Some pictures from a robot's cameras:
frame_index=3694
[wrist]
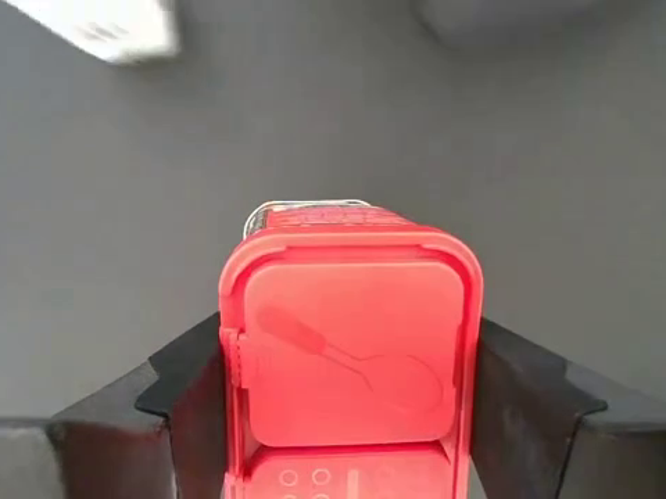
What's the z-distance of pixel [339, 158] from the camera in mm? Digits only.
236

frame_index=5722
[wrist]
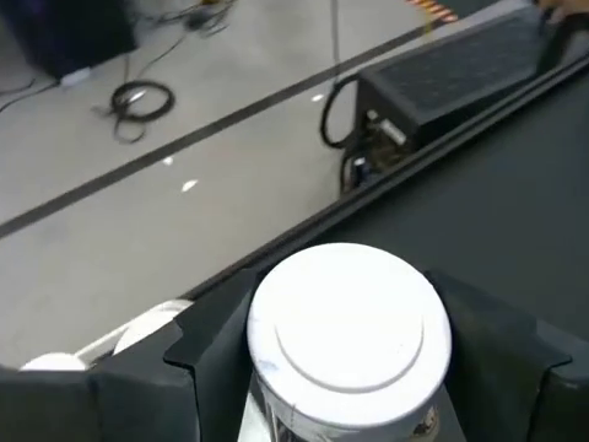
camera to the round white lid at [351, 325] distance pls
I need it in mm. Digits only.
87

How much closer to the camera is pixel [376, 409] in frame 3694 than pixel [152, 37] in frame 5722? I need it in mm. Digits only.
2157

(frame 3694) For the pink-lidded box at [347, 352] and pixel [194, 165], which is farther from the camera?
pixel [194, 165]

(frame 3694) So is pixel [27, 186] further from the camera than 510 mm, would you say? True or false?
False

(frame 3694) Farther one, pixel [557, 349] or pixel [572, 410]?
pixel [557, 349]

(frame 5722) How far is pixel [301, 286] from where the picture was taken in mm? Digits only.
94

